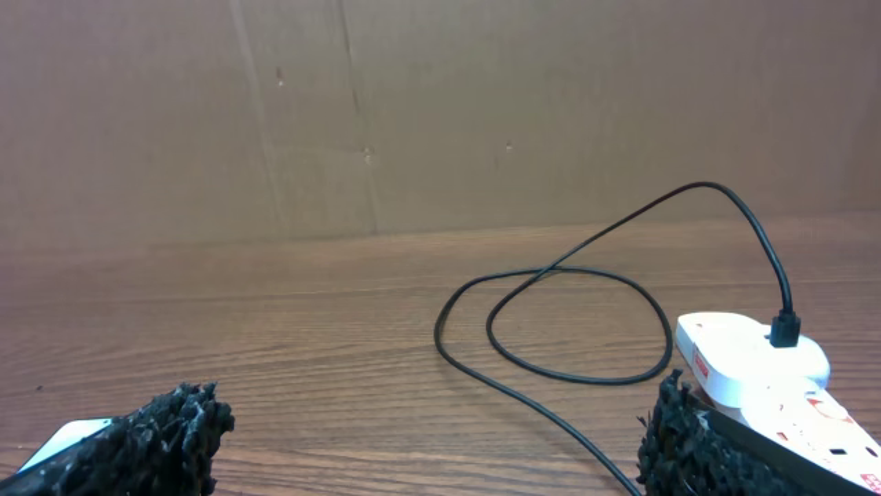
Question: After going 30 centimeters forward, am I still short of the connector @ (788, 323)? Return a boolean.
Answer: false

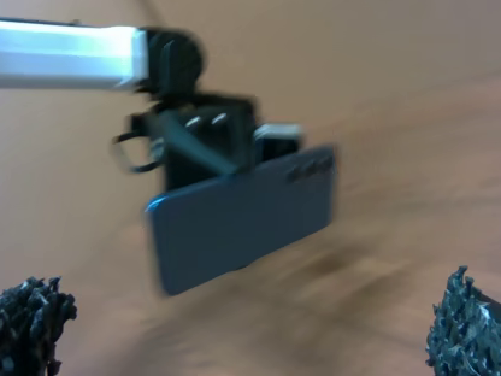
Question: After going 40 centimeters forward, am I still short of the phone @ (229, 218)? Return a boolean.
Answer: false

